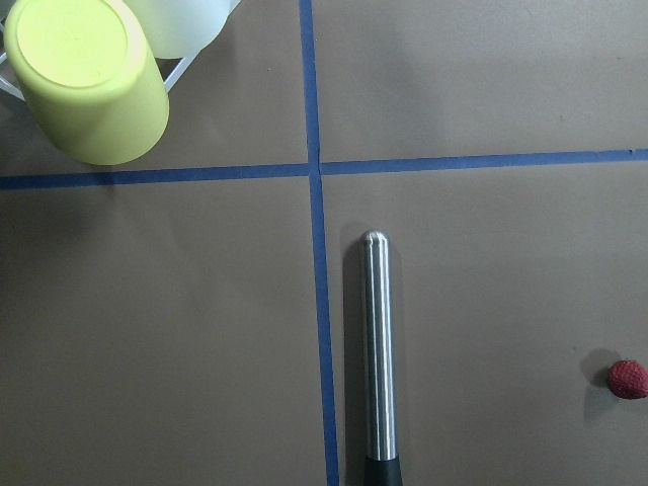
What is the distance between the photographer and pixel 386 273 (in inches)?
14.17

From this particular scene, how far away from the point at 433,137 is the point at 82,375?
32.6 centimetres

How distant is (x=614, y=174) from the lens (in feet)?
1.270

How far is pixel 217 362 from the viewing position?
0.362 meters

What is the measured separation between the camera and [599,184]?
38.6 cm

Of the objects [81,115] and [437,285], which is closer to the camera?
[81,115]

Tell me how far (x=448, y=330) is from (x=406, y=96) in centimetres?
18.9

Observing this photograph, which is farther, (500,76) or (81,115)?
(500,76)

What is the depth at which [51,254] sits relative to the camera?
0.350 meters

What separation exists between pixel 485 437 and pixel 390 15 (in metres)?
0.346

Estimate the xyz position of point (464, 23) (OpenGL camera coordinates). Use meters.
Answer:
(0.111, 0.177, -0.376)

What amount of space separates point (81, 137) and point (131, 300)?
6.08 inches

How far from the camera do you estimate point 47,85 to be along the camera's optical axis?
7.78 inches

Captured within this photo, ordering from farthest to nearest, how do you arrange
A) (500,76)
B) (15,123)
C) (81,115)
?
(500,76), (15,123), (81,115)

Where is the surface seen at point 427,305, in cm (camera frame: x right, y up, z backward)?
(8.2, -4.8, -37.6)

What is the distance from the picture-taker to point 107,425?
13.98 inches

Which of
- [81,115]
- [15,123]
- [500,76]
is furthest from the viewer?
[500,76]

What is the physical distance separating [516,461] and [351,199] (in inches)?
9.91

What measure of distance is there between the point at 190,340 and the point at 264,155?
0.153 meters

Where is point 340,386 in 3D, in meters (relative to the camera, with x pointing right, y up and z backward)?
(0.013, -0.111, -0.370)

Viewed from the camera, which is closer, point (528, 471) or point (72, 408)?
point (72, 408)

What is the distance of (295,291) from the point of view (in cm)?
36.7

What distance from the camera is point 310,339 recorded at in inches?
14.49
